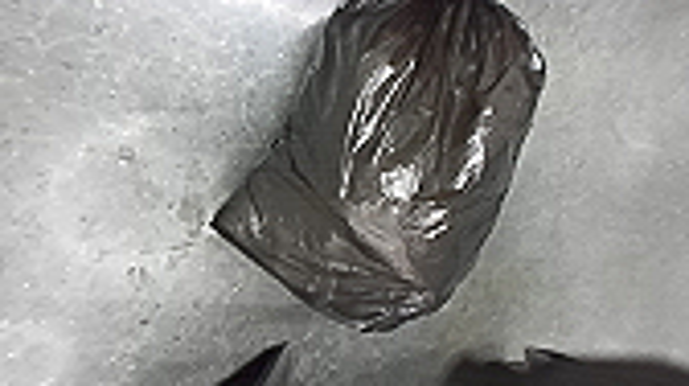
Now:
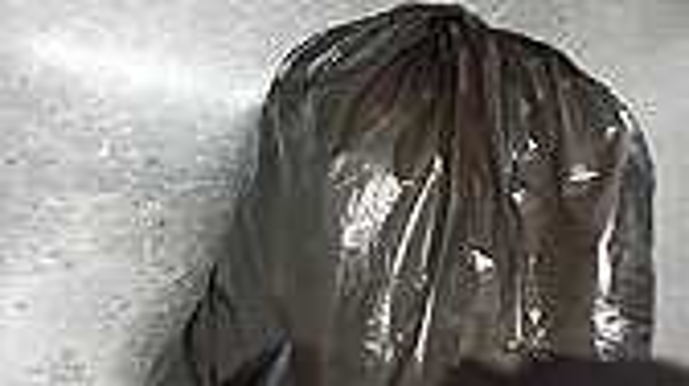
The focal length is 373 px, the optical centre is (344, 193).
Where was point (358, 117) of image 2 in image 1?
[379, 35]
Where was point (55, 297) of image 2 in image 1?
[192, 127]
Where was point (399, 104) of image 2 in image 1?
[401, 31]
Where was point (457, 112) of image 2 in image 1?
[430, 42]
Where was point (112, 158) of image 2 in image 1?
[228, 47]
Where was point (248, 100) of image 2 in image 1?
[314, 19]
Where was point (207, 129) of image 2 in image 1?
[285, 35]
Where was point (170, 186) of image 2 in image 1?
[259, 71]
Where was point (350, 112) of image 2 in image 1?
[375, 35]
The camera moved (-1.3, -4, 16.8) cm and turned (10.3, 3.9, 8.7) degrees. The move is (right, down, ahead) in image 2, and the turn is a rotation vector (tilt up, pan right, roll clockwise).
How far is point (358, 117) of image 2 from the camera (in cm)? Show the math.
Same point in image 1: (379, 35)
Lens distortion: small
Without the rotation = (379, 35) rotated by (-10.3, -3.9, -8.7) degrees = (334, 108)
Shift in x = 334 - 358 = -24 px
Pixels from centre = 334 - 344 = -10 px
Depth = (focal length * move right - pixels from centre * move ahead) / shift = (373 * (-1.3) - (-10) * 16.8) / (-24) = (-484.9 - (-168)) / (-24) = -316.9 / (-24) = 13.2 cm
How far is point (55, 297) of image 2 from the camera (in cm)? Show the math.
Same point in image 1: (192, 127)
Lens distortion: small
Without the rotation = (192, 127) rotated by (-10.3, -3.9, -8.7) degrees = (160, 220)
Shift in x = 160 - 55 = 105 px
Pixels from centre = 160 - 344 = -184 px
Depth = (focal length * move right - pixels from centre * move ahead) / shift = (373 * (-1.3) - (-184) * 16.8) / 105 = (-484.9 - (-3091.2)) / 105 = 2606.3 / 105 = 24.8 cm
